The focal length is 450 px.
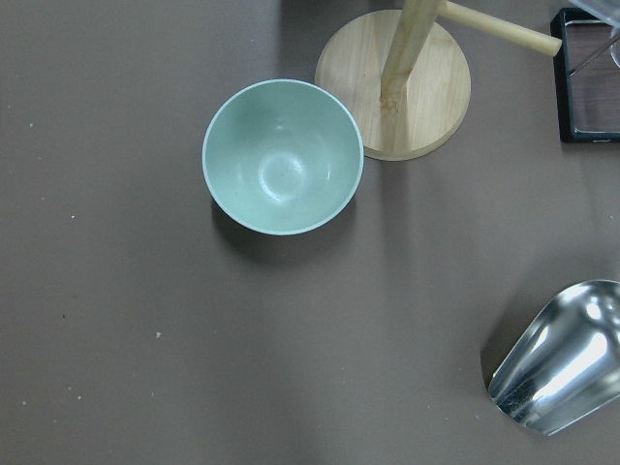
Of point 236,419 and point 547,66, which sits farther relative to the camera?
point 547,66

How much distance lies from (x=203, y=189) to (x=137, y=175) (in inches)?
2.59

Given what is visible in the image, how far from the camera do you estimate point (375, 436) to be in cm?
39.7

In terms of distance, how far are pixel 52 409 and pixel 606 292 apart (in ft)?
1.64

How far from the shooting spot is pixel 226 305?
413 millimetres

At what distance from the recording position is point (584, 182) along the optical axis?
1.406ft

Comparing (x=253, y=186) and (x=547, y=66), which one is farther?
(x=547, y=66)

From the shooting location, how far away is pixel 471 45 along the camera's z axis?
448 millimetres

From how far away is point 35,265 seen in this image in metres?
0.42

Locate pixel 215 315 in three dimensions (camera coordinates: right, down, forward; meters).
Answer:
(-0.088, 0.077, 0.412)

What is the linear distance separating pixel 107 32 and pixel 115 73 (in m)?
0.04

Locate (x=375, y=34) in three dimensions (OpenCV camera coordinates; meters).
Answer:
(0.063, -0.193, 0.439)

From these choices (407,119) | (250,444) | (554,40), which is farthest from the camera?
(407,119)

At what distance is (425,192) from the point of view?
0.43 meters

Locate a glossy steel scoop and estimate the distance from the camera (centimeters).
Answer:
(562,357), 39.0 centimeters

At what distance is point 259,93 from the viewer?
387 millimetres

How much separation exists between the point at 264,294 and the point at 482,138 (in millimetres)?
258

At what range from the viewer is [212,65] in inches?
17.53
